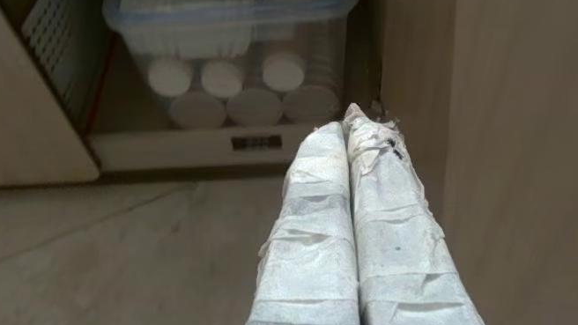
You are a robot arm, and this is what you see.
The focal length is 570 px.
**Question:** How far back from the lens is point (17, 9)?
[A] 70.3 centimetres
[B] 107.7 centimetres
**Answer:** A

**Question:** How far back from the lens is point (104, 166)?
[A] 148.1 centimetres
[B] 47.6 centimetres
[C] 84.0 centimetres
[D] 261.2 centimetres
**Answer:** C

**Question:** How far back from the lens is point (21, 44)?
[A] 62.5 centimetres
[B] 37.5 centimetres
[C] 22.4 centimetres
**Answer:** A

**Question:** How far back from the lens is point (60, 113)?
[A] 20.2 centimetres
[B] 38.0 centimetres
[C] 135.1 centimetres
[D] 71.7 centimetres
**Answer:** D

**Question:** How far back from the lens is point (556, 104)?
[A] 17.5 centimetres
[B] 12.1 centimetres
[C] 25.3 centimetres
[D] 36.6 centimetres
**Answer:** C

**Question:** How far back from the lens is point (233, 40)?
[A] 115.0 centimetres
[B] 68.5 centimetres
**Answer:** B

